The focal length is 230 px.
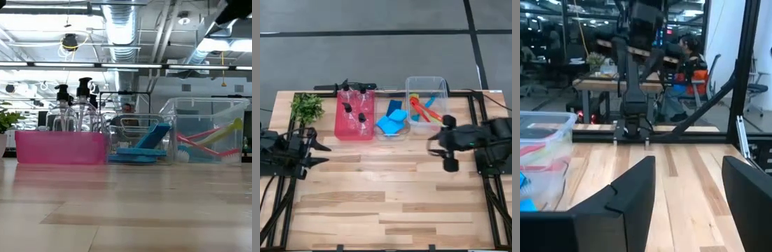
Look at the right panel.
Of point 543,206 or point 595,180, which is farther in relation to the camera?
point 595,180

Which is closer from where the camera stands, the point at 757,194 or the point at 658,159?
the point at 757,194

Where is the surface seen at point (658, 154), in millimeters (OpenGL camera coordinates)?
(40, -91, -707)

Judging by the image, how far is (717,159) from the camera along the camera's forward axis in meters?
0.678

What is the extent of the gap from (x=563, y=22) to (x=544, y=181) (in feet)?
15.171

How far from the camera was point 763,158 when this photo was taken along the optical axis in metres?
0.801

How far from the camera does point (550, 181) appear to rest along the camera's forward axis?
489 millimetres

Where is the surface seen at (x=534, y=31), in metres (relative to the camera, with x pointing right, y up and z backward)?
(-2.037, 1.733, -4.397)

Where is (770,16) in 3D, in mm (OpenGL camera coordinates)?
(1984, 1753, -3423)

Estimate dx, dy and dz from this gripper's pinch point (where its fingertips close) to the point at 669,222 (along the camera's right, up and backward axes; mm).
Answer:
(24, -165, -323)

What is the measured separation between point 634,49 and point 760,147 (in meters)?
0.591

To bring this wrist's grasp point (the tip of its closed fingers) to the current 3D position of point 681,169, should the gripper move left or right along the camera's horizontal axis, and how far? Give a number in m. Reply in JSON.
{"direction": "right", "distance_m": 0.077}

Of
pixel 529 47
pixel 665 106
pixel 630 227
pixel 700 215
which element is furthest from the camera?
pixel 529 47

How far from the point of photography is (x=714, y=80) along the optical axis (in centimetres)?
376.5

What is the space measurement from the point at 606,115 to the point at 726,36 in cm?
258.0

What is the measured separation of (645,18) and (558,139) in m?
0.290

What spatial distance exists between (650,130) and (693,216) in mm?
412

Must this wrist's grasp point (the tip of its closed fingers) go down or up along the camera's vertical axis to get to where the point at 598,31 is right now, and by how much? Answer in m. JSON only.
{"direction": "up", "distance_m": 0.214}

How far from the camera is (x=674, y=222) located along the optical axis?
43.1 cm

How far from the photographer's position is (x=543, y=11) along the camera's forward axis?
4.398m

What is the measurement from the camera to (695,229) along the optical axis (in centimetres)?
41.0

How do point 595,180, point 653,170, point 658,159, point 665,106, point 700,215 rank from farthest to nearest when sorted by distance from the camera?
point 665,106 > point 658,159 > point 595,180 > point 700,215 > point 653,170

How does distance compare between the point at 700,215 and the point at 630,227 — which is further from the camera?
the point at 700,215

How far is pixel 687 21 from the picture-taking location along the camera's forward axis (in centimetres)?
423.2

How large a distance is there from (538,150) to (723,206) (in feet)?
1.273

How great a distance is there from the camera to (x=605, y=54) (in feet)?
1.651

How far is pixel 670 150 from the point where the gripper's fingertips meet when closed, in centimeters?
63.3
